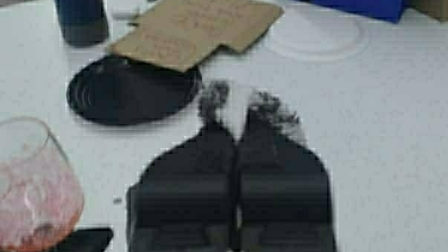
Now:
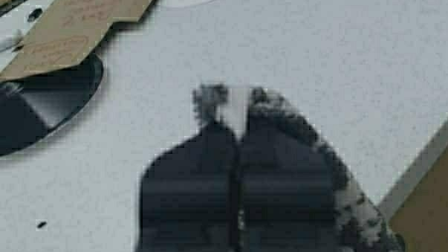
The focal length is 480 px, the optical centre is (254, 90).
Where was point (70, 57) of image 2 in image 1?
[177, 59]
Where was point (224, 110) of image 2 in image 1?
moved
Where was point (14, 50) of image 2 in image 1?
[130, 23]
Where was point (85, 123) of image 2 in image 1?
[172, 125]
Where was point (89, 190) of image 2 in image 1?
hidden
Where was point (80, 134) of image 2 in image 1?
[166, 134]
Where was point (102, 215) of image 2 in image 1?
hidden
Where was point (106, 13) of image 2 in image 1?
[217, 30]
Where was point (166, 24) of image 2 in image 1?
[263, 66]
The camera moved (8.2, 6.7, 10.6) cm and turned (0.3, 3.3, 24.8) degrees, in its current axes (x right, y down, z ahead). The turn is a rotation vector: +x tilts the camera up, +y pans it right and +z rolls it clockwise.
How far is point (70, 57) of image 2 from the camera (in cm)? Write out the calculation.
In image 1: (177, 59)
Lens distortion: small
Corrected for the turn = (177, 59) rotated by (-0.3, -3.3, -24.8) degrees = (144, 103)
Parallax in x = 144 − 70 = 74 px
Pixels from centre = 144 − 254 = -110 px
Depth = (focal length × move right − pixels from centre × move ahead) ÷ parallax = (480 × 8.2 − (-110) × 10.6) ÷ 74 = (3936 − (-1166)) ÷ 74 = 5102 ÷ 74 = 68.9 cm
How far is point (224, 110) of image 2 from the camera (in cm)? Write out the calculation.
In image 1: it moved, so can't triangulate
Estimated depth ≈ 17.0 cm
